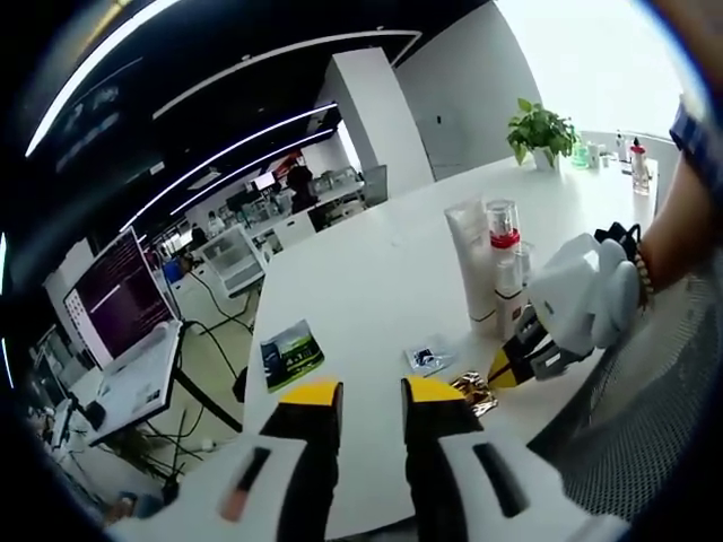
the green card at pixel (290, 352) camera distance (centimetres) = 41.8
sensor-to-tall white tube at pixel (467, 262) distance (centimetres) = 24.6
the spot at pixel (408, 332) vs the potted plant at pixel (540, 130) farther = potted plant at pixel (540, 130)
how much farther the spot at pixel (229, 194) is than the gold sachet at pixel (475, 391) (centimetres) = 464.2
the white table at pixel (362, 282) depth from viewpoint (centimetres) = 56.2
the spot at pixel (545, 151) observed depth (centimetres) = 75.5
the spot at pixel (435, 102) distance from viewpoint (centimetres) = 286.0
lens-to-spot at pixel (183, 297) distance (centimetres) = 215.7
